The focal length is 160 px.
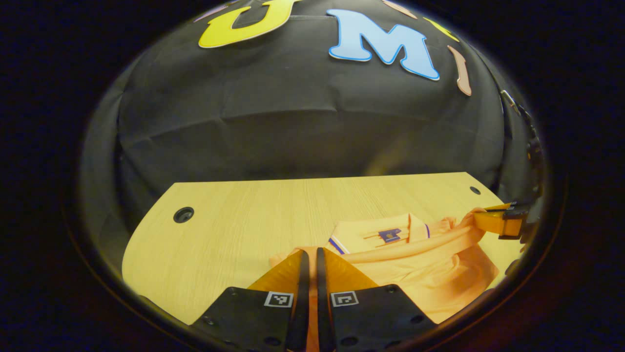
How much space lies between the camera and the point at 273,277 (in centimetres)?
8.7

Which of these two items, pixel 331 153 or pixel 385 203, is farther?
pixel 331 153

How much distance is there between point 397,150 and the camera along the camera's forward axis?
0.41m

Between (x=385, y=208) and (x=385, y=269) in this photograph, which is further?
(x=385, y=208)

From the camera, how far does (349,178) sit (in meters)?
0.39

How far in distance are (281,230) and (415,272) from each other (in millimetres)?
223

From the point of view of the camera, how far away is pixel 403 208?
0.932 ft

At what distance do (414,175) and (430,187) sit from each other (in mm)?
78

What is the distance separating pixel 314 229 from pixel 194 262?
217 mm

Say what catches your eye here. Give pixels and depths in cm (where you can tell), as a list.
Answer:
- orange shirt (429, 273)
- black cloth wall (293, 122): 35.7 cm
- wooden table (234, 220): 25.6 cm

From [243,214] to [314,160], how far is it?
0.24m

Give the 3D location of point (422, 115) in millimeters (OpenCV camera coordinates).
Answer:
(329, -223, 346)

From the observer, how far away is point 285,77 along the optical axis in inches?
11.66

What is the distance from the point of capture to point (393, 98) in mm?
328

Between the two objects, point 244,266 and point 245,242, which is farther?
point 245,242

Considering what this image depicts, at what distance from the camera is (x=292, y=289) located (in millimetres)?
74

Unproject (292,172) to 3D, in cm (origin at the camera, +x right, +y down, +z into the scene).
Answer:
(-5.8, -2.4, 43.0)

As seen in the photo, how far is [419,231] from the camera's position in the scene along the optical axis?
0.697 ft
